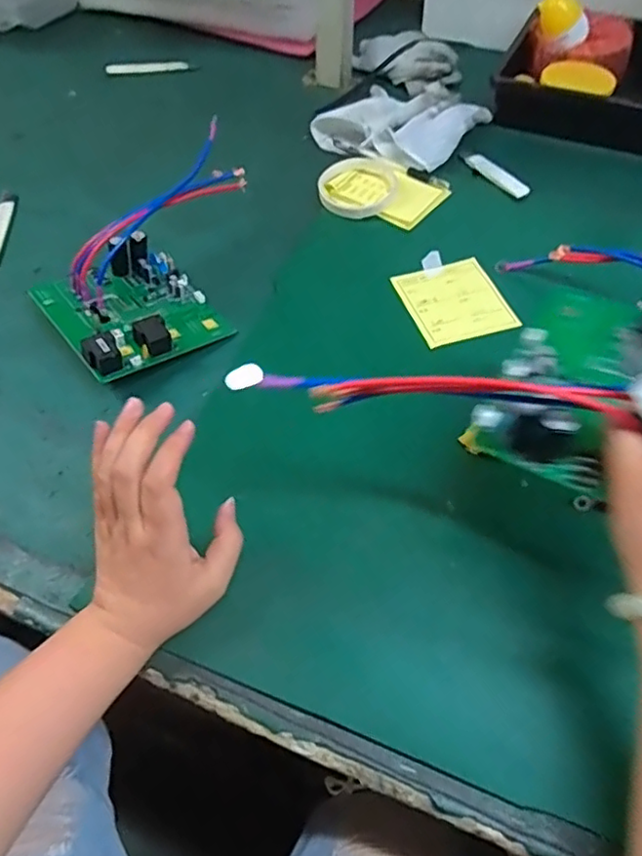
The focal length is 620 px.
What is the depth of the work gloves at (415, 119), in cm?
83.1
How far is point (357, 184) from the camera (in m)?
0.712
